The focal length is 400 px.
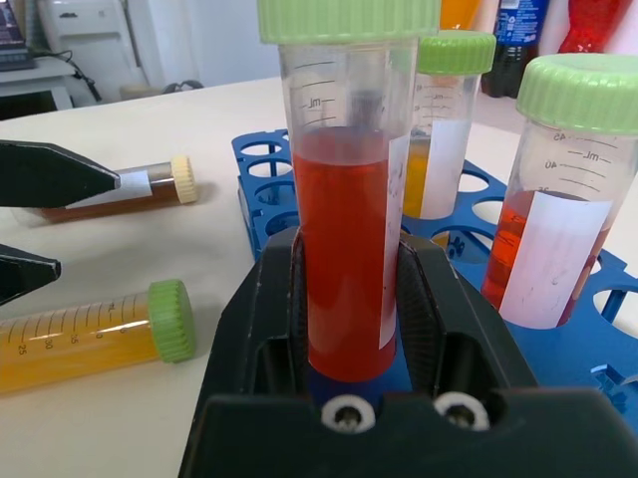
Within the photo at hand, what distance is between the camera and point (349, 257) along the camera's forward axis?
0.088 meters

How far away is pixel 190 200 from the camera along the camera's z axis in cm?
28.6

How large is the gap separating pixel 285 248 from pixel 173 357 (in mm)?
93

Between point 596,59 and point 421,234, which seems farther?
point 421,234

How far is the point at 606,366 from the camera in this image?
4.26 inches

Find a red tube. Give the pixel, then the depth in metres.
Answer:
[344,250], 0.087 metres

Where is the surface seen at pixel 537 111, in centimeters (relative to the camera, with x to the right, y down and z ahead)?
(5.4, -3.1, 9.4)

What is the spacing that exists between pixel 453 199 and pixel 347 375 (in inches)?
4.01

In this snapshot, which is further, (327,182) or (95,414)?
(95,414)

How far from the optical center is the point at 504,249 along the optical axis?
11.6 cm

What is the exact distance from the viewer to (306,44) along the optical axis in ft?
0.219

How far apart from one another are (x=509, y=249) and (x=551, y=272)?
0.040ft

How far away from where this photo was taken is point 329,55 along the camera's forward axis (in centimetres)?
6.8

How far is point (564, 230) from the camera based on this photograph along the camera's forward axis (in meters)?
0.102

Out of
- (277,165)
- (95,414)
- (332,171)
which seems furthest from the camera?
(277,165)

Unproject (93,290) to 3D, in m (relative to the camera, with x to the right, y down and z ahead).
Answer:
(-0.118, 0.028, 0.208)

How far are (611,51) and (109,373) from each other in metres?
0.602

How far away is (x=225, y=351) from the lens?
67mm
